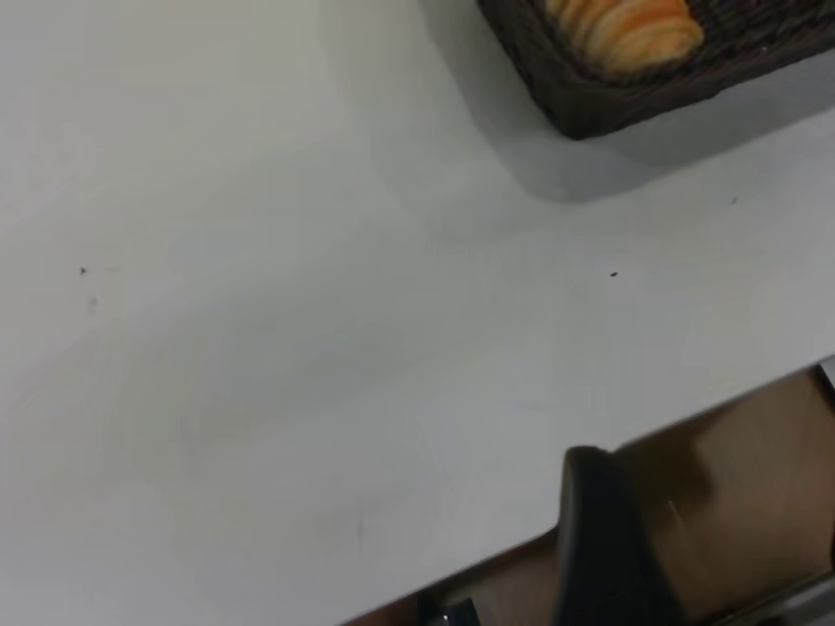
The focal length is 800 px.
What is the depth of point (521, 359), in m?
0.43
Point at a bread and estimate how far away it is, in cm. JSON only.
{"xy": [626, 26], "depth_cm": 39.7}
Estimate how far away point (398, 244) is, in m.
0.46
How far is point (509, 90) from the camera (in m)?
0.49
